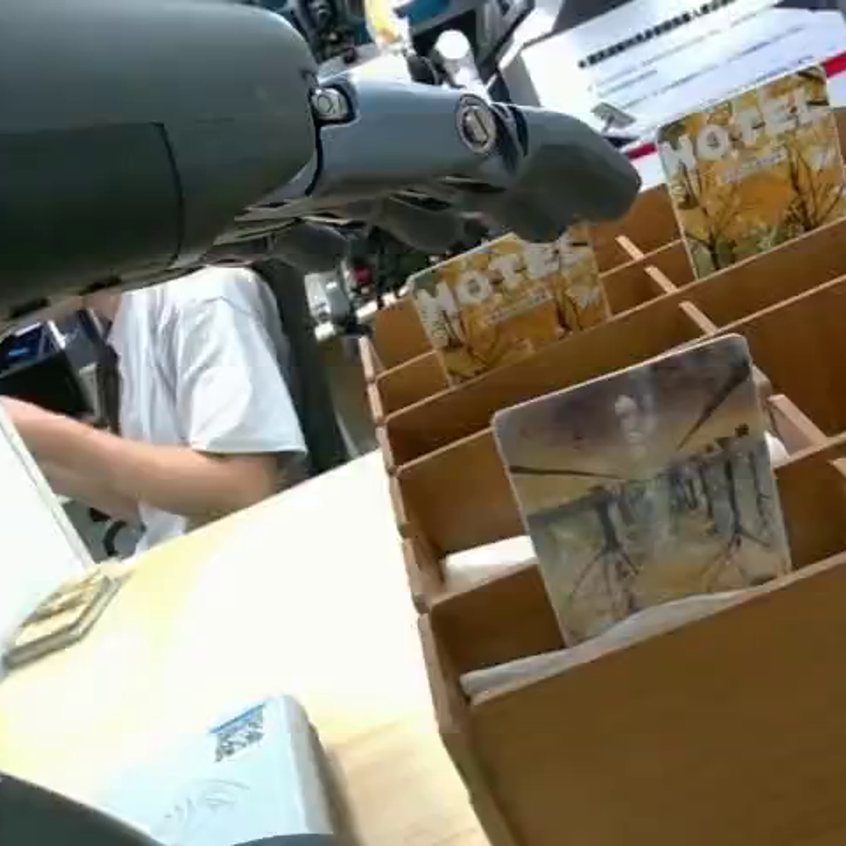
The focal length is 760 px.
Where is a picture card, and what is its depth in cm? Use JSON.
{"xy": [644, 487], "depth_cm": 15.0}
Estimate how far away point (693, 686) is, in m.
0.142
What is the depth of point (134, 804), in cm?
23.2
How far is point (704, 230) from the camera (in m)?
0.229
